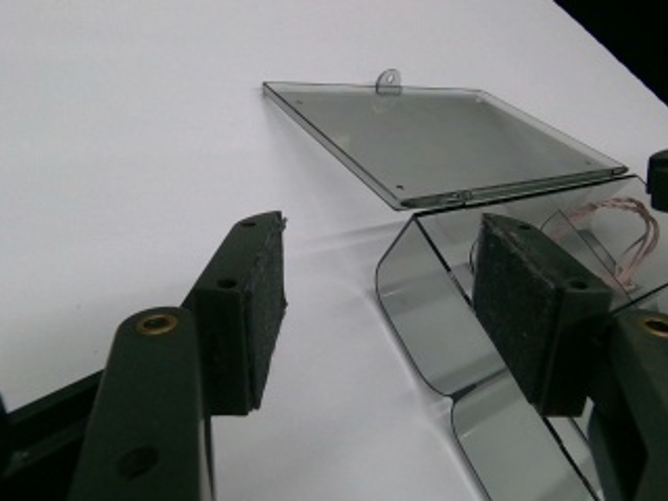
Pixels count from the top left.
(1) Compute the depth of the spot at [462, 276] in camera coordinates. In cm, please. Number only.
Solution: 21.9
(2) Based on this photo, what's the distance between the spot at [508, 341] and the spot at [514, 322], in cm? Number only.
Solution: 0.5
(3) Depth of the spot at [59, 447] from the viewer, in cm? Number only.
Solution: 6.3
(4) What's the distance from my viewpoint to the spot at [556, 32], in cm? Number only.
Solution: 52.4
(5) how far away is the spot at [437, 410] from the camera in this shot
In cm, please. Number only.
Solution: 17.3
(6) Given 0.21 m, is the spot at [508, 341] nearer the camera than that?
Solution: Yes.
